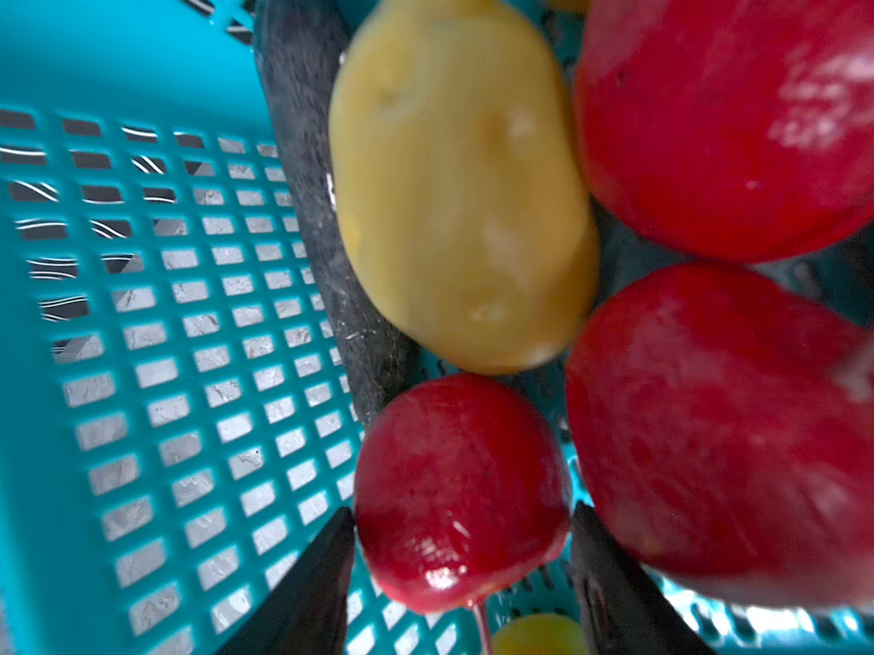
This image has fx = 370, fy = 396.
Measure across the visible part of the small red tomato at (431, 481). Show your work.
Physical size ≈ 5.3 cm
Edges: (364, 440), (556, 558)
Size in pixels = √((556 - 364)² + (558 - 440)²) = 225 px
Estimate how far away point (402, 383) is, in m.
0.13
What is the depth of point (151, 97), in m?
0.12
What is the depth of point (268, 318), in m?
0.13
